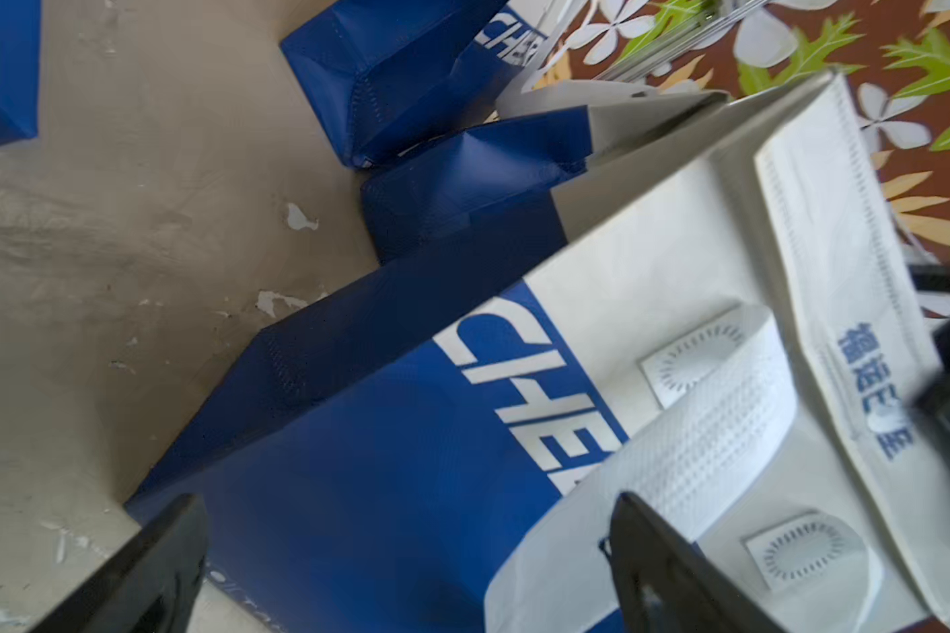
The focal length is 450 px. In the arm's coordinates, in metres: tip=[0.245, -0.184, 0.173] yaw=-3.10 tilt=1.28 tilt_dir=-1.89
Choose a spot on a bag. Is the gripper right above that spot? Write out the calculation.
Bag: pixel (406, 464)
Spot straight below the gripper: (101, 574)
Error right in the image ≈ 0.024 m
Error up in the image ≈ 0.019 m
Image right, in the arm's axes = (cos(yaw), sin(yaw)) = (cos(-3.10), sin(-3.10)) = (-0.999, -0.042)
Image up, in the arm's axes = (-sin(yaw), cos(yaw)) = (0.042, -0.999)
Move = error right × image right + error up × image up = 0.024 × (-0.999, -0.042) + 0.019 × (0.042, -0.999) = (-0.023, -0.020) m
Goal = tip + move = (0.245, -0.184) + (-0.023, -0.020) = (0.222, -0.204) m
Distance to move = √((-0.023)² + (-0.020)²) = 0.030 m
Lined up (within 0.02 m)? 0.030 ≥ 0.02, so no
